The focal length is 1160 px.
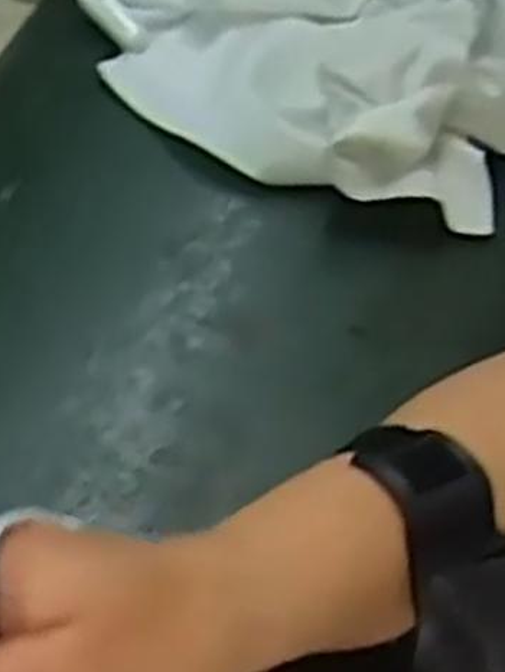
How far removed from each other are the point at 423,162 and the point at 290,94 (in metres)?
0.077

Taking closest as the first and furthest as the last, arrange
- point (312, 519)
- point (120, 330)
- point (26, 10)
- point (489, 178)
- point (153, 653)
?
point (153, 653) < point (312, 519) < point (120, 330) < point (489, 178) < point (26, 10)

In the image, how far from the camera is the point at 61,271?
51.7 centimetres

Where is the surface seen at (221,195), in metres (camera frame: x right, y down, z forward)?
(-0.015, -0.066, 0.548)

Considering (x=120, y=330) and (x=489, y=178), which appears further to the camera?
(x=489, y=178)

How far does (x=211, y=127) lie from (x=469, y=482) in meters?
0.250

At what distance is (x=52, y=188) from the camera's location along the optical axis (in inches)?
21.19

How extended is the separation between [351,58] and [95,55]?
0.127 m

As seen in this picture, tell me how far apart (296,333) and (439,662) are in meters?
0.194

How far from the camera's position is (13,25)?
603 mm

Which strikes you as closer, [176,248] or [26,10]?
[176,248]

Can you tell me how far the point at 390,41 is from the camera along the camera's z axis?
0.570 metres

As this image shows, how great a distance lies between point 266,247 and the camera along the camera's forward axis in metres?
0.530

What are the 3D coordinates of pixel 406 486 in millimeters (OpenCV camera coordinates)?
(48, 47, 362)

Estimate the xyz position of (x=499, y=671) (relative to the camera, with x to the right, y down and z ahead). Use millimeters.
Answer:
(71, 97, 332)

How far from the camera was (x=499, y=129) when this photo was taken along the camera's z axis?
1.851ft

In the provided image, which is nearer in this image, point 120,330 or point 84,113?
point 120,330

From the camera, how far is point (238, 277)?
517 millimetres

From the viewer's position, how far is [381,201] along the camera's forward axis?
0.530m

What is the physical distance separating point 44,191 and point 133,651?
0.284m

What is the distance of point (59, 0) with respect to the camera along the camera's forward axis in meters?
0.604

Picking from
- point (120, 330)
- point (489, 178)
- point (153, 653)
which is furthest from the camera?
point (489, 178)

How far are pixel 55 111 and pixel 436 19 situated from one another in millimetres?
192
